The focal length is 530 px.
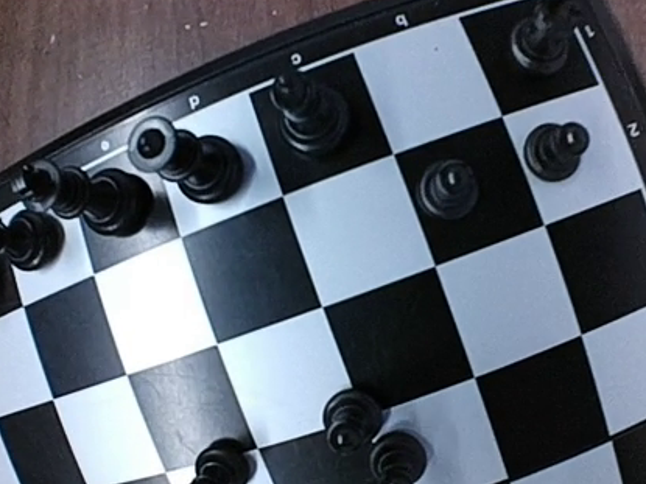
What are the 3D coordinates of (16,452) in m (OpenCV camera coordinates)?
(-0.108, 0.072, 0.154)

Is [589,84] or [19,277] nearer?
[589,84]

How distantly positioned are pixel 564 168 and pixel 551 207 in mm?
11

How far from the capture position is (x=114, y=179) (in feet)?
0.462

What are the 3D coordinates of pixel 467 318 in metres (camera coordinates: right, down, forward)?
(0.038, 0.020, 0.134)

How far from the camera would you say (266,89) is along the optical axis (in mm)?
144

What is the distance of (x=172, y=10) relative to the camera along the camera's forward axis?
0.168 metres

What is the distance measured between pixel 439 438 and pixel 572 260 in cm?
6.0

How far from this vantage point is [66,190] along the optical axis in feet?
0.381

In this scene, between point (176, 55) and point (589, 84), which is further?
point (176, 55)

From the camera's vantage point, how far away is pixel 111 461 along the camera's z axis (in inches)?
5.80

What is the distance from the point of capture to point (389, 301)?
0.448ft

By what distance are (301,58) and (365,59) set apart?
0.059ft

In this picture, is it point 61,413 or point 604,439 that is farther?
point 61,413

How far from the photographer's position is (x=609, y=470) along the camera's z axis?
12.5cm

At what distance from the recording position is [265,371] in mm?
141

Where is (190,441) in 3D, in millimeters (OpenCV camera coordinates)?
(-39, 57, 143)

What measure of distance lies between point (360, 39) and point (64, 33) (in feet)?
0.383

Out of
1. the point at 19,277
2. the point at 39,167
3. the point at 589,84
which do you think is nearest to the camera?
the point at 39,167

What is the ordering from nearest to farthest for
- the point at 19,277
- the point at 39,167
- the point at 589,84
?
the point at 39,167, the point at 589,84, the point at 19,277

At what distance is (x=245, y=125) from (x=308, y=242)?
0.123ft

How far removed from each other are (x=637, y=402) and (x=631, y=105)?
8.5 centimetres

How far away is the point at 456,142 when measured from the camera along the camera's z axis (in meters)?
0.136
